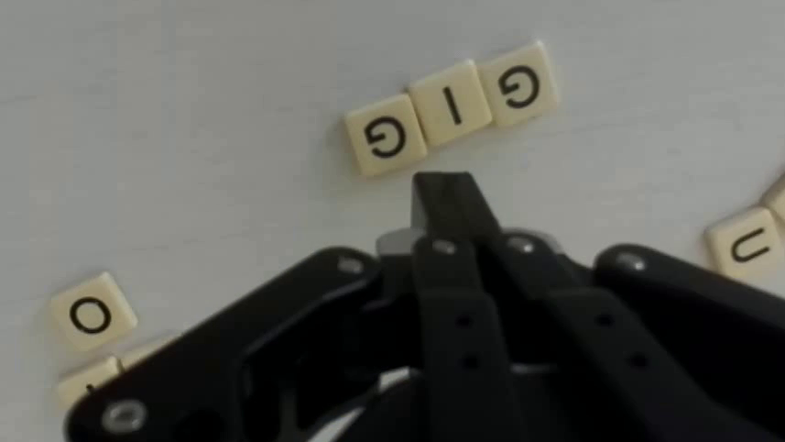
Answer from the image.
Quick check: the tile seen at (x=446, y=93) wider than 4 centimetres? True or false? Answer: false
